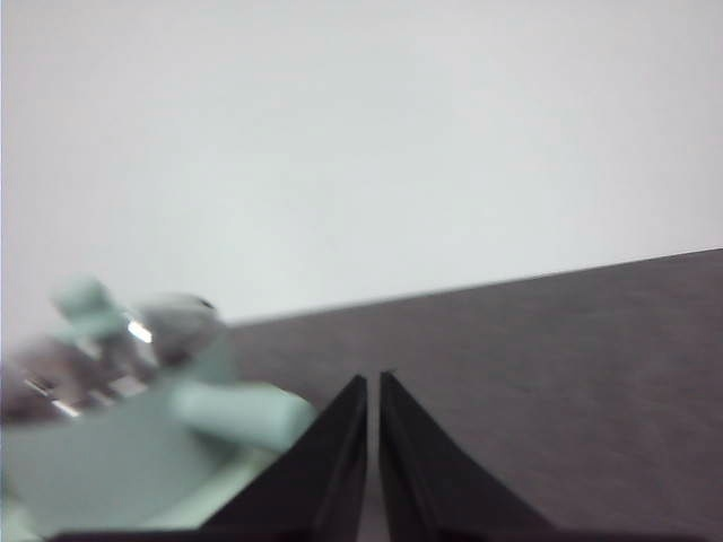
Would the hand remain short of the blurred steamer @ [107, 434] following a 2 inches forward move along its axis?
Yes.
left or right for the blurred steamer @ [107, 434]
Left.
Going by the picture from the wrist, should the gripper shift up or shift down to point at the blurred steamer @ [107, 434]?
Down.
